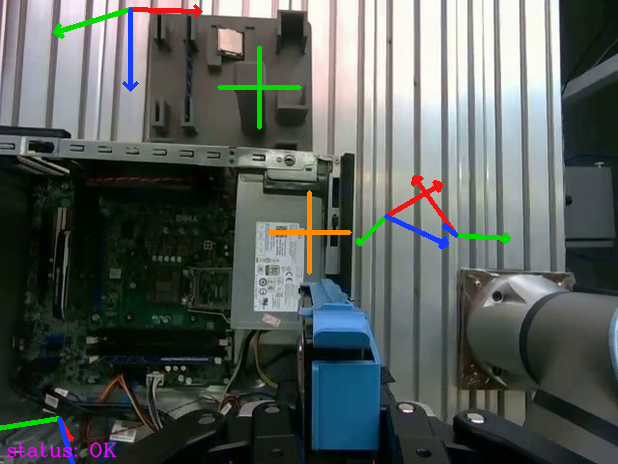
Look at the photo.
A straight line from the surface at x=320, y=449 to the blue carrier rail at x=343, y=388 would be 1.8 centimeters long.
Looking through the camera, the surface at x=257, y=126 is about 47.6 centimeters away.
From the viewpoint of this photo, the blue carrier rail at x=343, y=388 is 11.3 centimeters away.
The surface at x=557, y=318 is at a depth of 38.6 centimeters.
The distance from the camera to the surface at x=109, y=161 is 31.7 centimeters.
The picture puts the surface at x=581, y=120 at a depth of 149.0 centimeters.
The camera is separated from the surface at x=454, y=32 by 54.1 centimeters.
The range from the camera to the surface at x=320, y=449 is 10.9 centimeters.
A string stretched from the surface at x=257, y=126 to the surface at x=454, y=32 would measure 31.9 centimeters.
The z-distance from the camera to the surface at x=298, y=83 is 50.2 centimeters.
